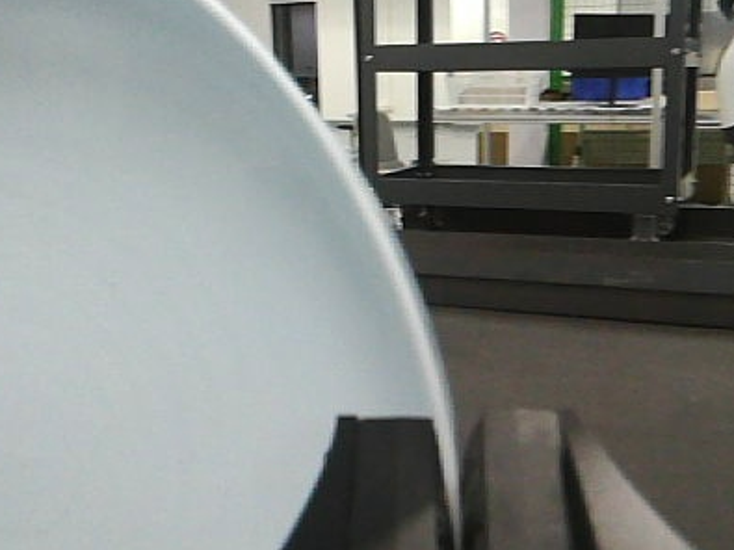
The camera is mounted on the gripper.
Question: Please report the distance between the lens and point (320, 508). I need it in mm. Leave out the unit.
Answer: 93

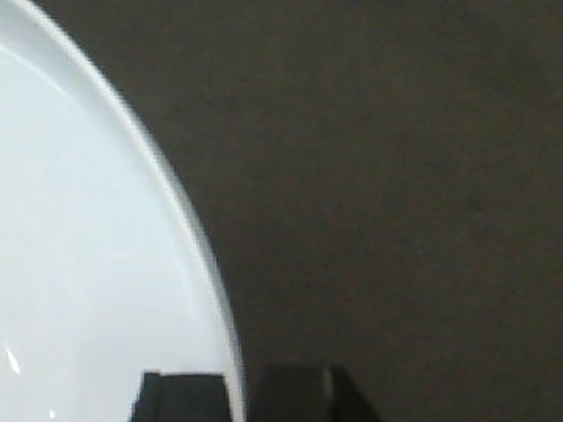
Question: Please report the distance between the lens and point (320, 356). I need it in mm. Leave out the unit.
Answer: 412

